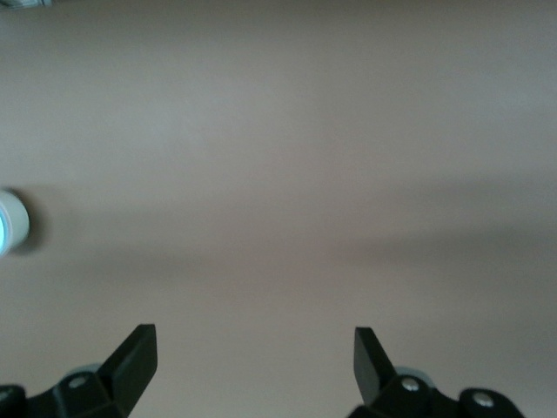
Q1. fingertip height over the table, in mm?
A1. I'd estimate 343 mm.

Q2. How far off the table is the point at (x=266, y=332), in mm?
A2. It's 0 mm up.

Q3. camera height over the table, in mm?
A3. It's 490 mm up.

